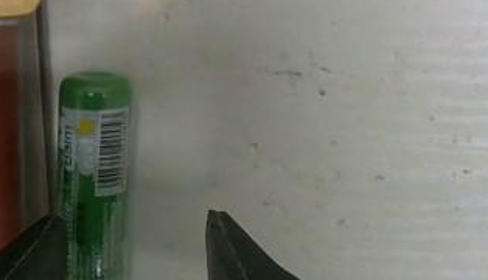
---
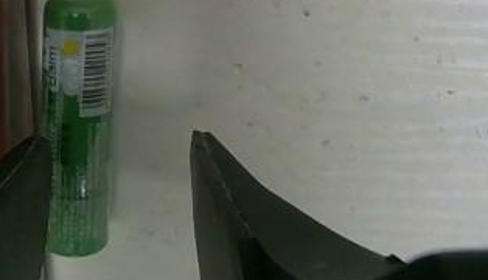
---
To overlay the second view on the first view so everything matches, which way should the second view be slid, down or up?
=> down
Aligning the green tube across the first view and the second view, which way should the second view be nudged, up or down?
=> down
